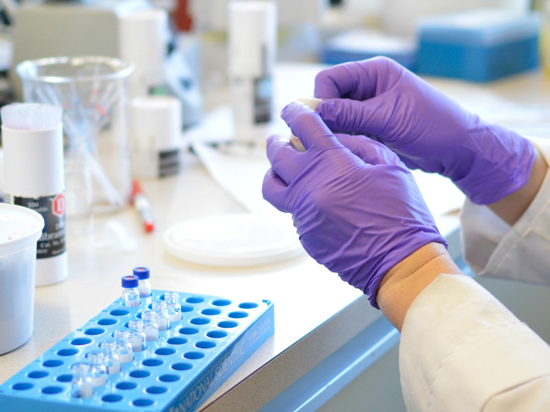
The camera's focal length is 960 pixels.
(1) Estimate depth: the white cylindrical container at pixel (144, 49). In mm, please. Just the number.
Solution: 933
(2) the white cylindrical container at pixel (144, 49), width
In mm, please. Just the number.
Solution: 46
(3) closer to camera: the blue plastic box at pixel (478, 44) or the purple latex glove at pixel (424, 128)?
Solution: purple latex glove
